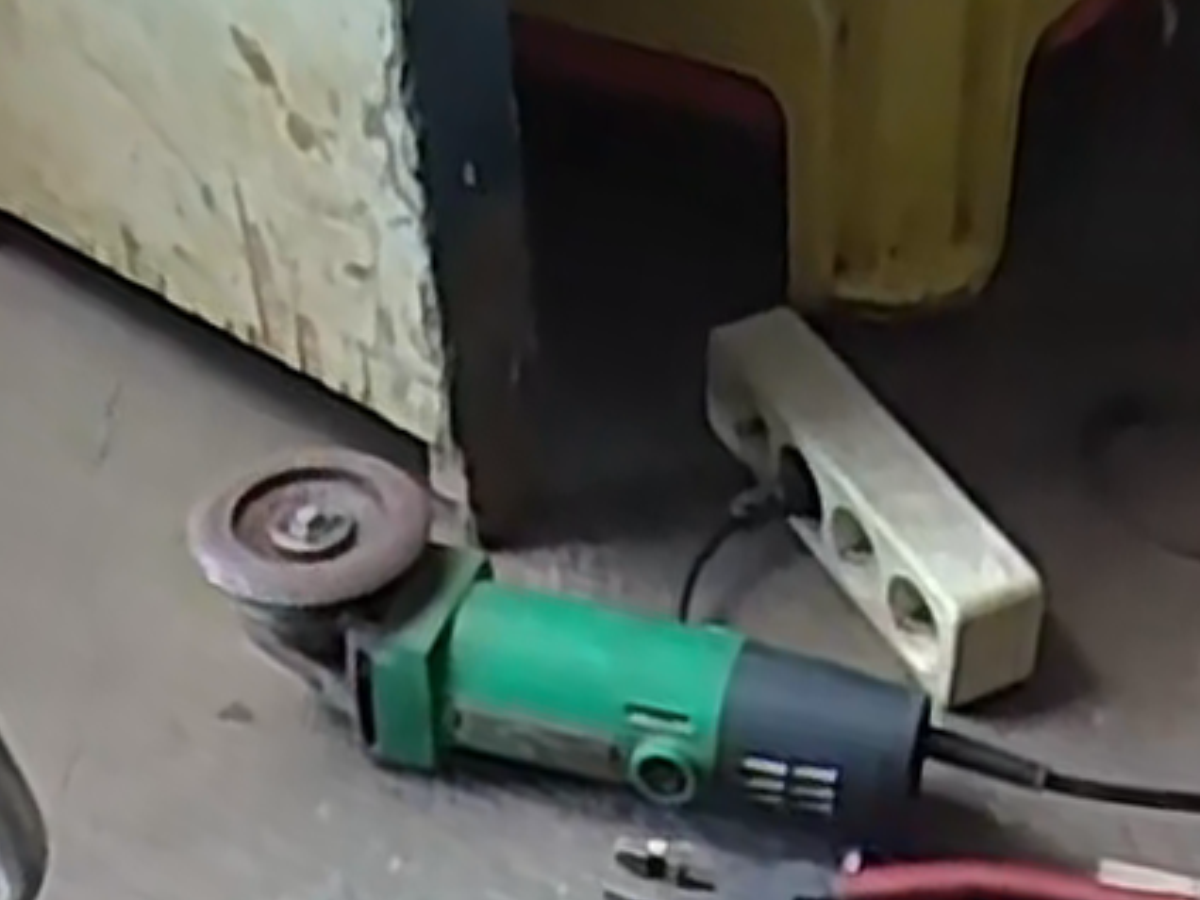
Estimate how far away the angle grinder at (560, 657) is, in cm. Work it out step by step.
Endpoints: (189, 522), (899, 829)
Real size ≈ 27.5 cm
Apparent size = √((899 − 189)² + (829 − 522)²) = 774 px
Focal length ≈ 2100 px
Depth = focal length × real size ÷ apparent size = 2100 × 27.5 ÷ 774 = 74.6 cm
